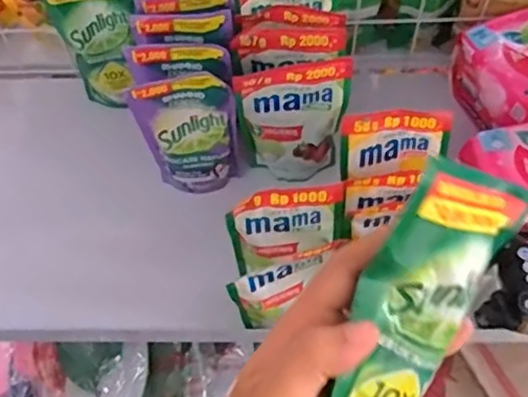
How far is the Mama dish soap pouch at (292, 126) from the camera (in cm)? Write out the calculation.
Edge pixels: (292, 65), (292, 181)
True size ~ 10.3 cm
Size in pixels = 181 - 65 = 116 px
Focal length ~ 610 px
Depth = focal length * true size / size in pixels = 610 * 10.3 / 116 = 54.2 cm
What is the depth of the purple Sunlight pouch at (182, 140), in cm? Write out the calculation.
Edge pixels: (188, 74), (188, 192)
True size ~ 10.4 cm
Size in pixels = 192 - 74 = 118 px
Depth = focal length * true size / size in pixels = 610 * 10.4 / 118 = 53.8 cm
